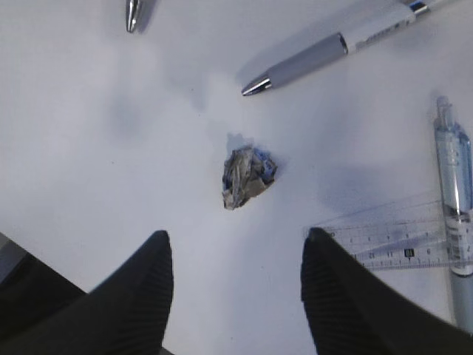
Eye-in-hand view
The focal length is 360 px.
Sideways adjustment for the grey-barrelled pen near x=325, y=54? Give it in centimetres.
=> right 4.7 cm
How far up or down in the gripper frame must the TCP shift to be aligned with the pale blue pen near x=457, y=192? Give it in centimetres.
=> down 2.1 cm
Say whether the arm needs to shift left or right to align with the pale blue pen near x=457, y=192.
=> right
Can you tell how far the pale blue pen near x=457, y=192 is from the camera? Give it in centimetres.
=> 19.3 cm
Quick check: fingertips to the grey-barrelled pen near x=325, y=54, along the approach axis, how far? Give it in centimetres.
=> 8.5 cm
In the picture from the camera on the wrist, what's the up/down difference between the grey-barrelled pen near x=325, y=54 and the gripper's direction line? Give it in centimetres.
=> up 4.8 cm
